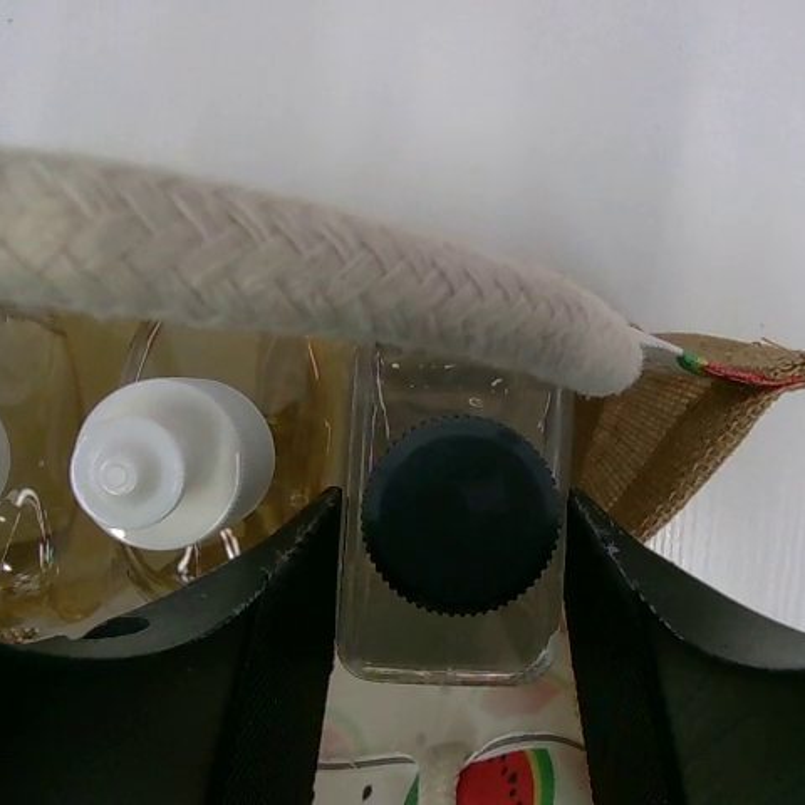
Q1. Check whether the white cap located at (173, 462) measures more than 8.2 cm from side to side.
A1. nope

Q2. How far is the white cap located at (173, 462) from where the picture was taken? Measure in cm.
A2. approx. 10.8 cm

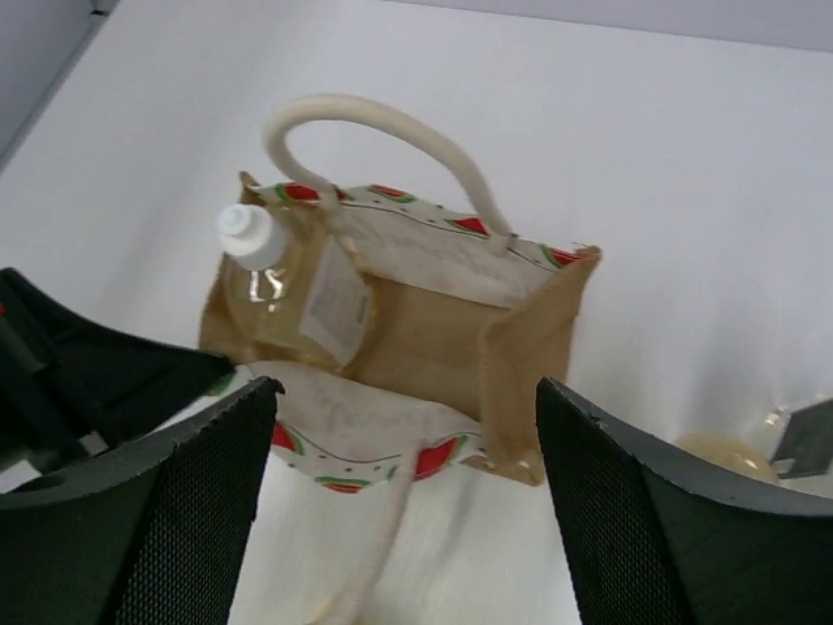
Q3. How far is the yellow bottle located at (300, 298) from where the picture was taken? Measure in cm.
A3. approx. 29.3 cm

